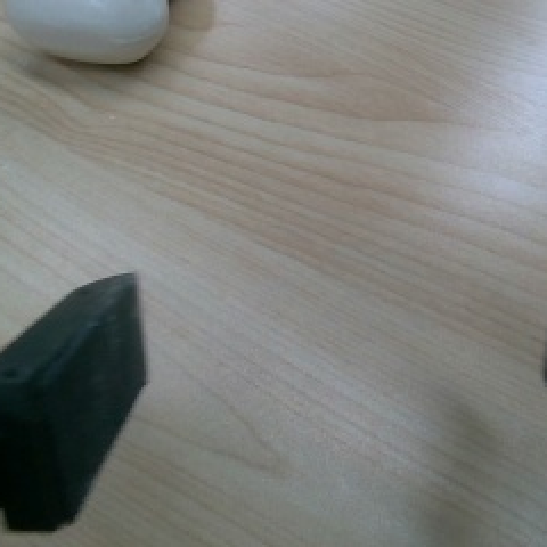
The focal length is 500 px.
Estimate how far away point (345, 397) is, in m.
0.12
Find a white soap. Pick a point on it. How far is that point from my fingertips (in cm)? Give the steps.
Where the fingertips would meet: pixel (346, 302), depth ≈ 11.2 cm
White soap: pixel (94, 30), depth ≈ 15.2 cm
Forward = object depth - fingertip depth = 15.2 - 11.2 = 4.0 cm
Right of the fingertips ≈ -7.4 cm
Down from the fingertips ≈ -8.1 cm
Total distance = sqrt(forward^2 + right^2 + down^2) = sqrt(4.0^2 + (-7.4)^2 + (-8.1)^2) = 11.7 cm
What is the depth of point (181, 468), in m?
0.11
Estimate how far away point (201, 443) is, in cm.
10.9
